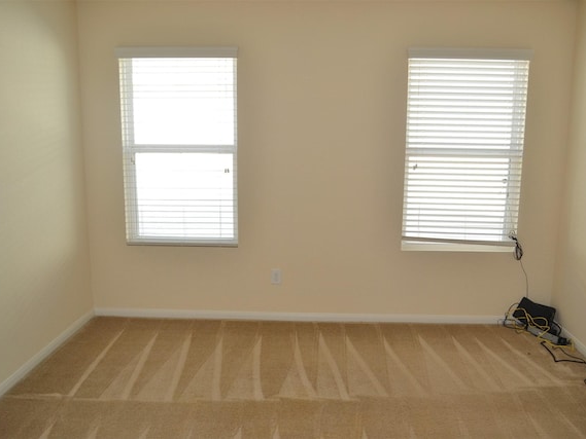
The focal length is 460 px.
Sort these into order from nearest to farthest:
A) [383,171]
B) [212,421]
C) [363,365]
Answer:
[212,421] < [363,365] < [383,171]

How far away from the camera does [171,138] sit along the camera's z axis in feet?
11.6

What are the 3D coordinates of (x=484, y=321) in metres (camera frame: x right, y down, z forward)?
(1.52, 0.81, 3.64)

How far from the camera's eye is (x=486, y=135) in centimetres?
343

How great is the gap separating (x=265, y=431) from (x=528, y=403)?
1.48m

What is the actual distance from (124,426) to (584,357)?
9.58 feet

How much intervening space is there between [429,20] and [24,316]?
3.37 m

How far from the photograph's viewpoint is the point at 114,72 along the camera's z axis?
3.52 meters

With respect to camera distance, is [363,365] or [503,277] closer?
[363,365]

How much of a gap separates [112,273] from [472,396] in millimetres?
2774

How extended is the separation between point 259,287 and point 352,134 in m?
1.41

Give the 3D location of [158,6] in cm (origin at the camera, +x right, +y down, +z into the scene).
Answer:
(-99, -157, 345)

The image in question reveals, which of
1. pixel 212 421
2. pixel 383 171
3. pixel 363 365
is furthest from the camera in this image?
pixel 383 171

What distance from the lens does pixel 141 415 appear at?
2479mm

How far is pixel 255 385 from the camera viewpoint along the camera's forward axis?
2.77 m

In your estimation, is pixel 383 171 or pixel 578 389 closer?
pixel 578 389

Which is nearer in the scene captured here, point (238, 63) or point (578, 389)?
point (578, 389)

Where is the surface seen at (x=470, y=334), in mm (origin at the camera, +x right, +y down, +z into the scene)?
(1329, 865, 3450)

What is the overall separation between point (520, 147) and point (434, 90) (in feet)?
2.57

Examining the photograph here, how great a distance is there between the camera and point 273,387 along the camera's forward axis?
2742 mm

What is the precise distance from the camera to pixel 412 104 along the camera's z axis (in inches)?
135

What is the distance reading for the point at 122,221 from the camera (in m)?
3.69

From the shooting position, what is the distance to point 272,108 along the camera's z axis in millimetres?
3503
